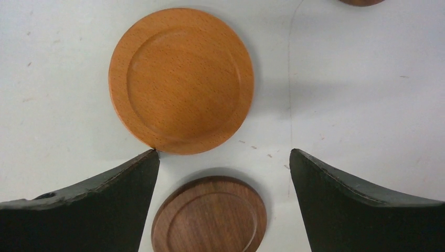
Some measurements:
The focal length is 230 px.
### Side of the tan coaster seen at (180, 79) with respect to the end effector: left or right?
left

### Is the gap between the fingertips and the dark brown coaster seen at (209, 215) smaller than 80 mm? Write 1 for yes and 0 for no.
1

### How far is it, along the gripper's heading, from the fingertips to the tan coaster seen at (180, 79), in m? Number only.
0.030

